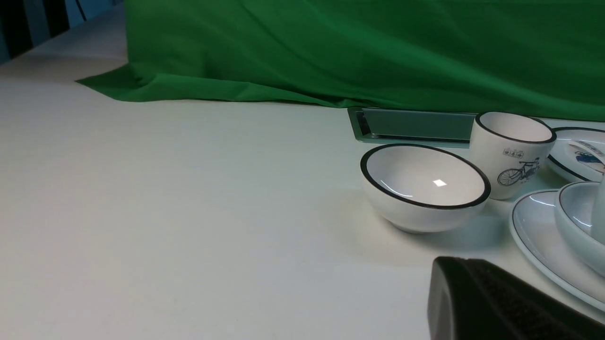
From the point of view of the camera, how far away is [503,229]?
40.4cm

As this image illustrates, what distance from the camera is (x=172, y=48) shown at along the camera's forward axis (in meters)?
0.613

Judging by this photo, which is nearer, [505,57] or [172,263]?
[172,263]

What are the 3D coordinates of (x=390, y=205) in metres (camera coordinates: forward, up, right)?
(0.349, -0.025, 0.071)

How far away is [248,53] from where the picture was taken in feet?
2.044

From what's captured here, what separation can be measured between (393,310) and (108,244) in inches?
9.01

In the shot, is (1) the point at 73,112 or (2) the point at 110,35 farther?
(2) the point at 110,35

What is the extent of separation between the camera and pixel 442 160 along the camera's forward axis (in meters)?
0.415

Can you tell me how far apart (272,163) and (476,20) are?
363 millimetres

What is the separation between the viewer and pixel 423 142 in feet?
1.816

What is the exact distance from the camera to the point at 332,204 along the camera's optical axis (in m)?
0.420

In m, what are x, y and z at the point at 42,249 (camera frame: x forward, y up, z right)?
(0.337, -0.058, -0.205)

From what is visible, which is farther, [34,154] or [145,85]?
[145,85]

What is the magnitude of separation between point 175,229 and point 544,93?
57.9cm

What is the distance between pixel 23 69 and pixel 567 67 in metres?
0.834

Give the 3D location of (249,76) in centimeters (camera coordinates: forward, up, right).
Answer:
(64.0, 14.9, -8.2)

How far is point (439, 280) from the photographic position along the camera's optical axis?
10.8 centimetres

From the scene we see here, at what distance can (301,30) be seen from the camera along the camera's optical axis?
1.983ft

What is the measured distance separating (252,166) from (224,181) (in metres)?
0.043

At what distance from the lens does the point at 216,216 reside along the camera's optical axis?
38.8 cm

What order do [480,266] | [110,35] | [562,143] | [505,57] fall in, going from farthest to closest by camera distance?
[110,35] → [505,57] → [562,143] → [480,266]

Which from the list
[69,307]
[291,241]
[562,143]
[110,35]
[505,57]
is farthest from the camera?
[110,35]

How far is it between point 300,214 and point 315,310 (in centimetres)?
11.4
